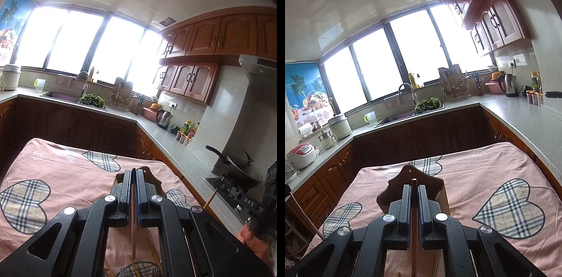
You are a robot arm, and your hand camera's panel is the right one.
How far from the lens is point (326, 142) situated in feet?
4.672

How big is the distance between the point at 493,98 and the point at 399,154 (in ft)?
3.782

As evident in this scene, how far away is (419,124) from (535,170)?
1168mm

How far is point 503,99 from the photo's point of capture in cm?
118.8

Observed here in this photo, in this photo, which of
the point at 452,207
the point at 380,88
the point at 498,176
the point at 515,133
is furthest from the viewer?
the point at 380,88

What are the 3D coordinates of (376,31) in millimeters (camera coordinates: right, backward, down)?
(-676, -1745, -1690)

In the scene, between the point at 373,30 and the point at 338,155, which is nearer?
the point at 338,155

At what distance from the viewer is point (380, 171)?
2.311 ft

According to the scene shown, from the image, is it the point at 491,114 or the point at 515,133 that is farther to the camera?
the point at 491,114

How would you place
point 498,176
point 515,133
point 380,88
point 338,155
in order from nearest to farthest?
point 498,176, point 515,133, point 338,155, point 380,88

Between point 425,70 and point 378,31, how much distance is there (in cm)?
100.1

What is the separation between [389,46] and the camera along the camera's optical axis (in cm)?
184.1

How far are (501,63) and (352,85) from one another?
2.261m

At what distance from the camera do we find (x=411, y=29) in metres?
1.710

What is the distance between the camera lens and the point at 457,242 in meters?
0.056

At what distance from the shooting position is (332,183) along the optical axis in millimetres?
1128

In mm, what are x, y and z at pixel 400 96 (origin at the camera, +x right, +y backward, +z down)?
(-297, -1887, -572)

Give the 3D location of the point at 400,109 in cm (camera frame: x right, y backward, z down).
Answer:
(-30.5, -194.9, -39.6)

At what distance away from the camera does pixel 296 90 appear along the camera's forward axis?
4.680ft

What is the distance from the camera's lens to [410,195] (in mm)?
107

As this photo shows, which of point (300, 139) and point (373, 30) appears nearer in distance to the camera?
point (300, 139)

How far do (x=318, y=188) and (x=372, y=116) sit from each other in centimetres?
116.4

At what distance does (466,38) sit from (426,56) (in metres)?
0.655
